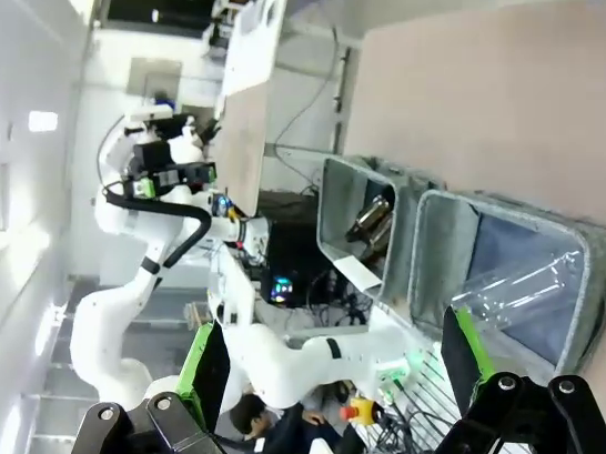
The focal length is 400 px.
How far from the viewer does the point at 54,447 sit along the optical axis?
110.36 inches

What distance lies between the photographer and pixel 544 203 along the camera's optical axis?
481 millimetres

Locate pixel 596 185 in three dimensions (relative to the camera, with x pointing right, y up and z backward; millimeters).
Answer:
(360, 52, -403)

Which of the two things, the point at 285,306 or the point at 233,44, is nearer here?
the point at 233,44

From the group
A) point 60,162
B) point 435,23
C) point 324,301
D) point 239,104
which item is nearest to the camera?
point 435,23

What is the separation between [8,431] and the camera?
2.554m

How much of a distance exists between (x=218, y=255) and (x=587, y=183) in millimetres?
2496

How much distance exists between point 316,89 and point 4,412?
372.4 cm

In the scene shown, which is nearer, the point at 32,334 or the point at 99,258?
the point at 32,334

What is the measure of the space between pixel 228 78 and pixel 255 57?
66.8 centimetres

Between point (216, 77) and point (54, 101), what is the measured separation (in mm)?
2515

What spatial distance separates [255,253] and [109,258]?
4.583 m

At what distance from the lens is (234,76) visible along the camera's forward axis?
2.358 metres

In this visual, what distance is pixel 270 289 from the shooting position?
109.16 inches

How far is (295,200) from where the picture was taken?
8.060 feet

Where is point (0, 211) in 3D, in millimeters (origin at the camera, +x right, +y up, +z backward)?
(-2617, 143, -2796)

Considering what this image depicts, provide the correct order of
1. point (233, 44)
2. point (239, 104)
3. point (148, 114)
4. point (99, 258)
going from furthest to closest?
point (99, 258) > point (233, 44) > point (239, 104) > point (148, 114)

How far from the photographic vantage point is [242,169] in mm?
2020

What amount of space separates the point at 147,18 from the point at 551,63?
604.1cm

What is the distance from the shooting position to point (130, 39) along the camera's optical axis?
511.2 cm

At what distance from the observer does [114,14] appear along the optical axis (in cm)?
488.4

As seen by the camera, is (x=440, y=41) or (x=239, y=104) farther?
(x=239, y=104)

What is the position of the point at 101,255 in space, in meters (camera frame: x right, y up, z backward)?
(-3.098, -0.432, -5.674)
